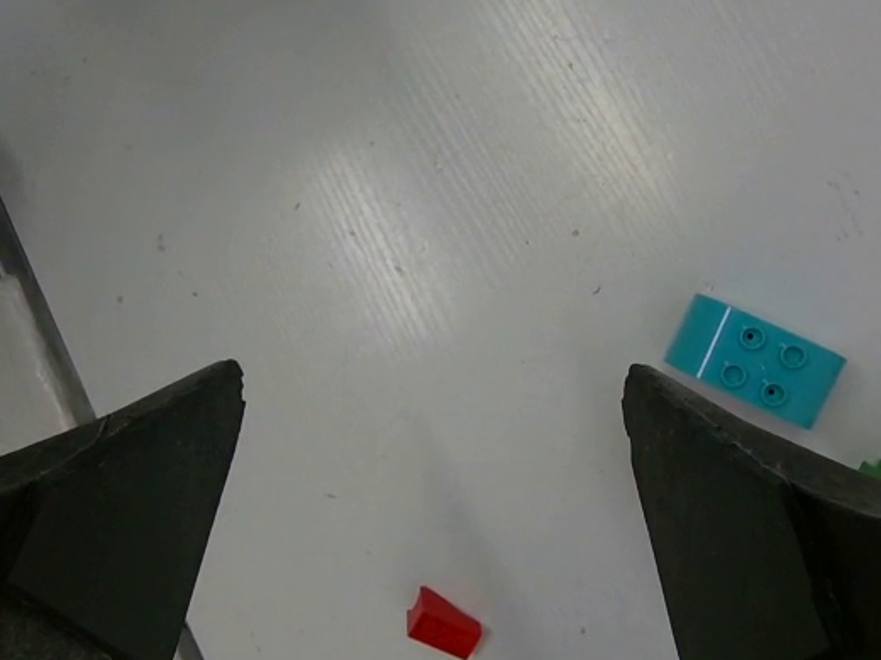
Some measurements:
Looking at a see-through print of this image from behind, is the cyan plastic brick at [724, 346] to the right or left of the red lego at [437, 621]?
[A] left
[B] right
A
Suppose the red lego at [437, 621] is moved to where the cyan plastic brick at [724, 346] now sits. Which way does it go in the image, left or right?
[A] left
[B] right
B
